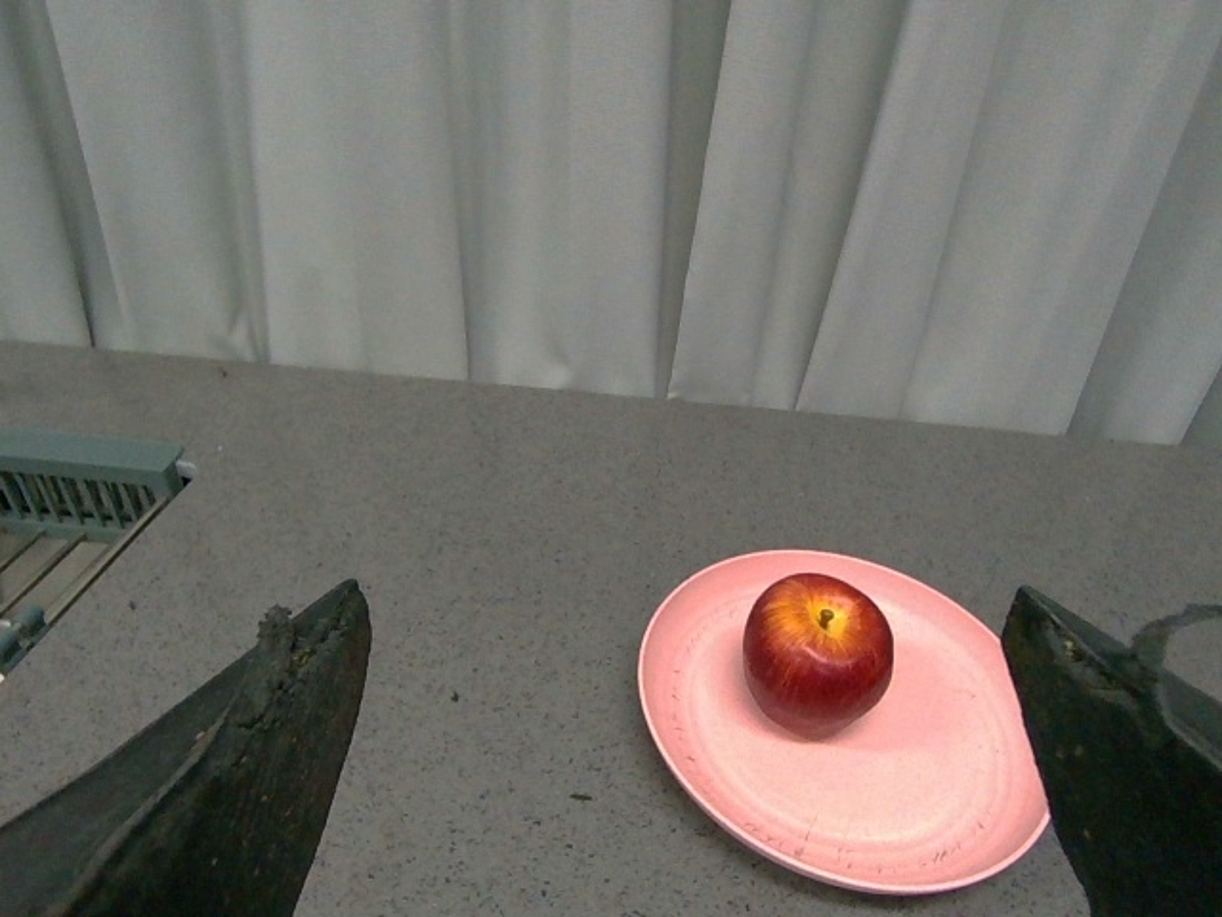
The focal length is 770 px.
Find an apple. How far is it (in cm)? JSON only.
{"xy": [816, 635], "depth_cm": 39.2}
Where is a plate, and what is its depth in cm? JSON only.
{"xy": [919, 801], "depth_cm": 38.9}
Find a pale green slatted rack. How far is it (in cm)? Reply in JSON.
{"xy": [79, 495], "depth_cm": 63.7}
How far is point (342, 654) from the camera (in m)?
0.09
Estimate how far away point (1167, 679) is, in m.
0.08
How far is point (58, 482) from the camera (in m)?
0.63
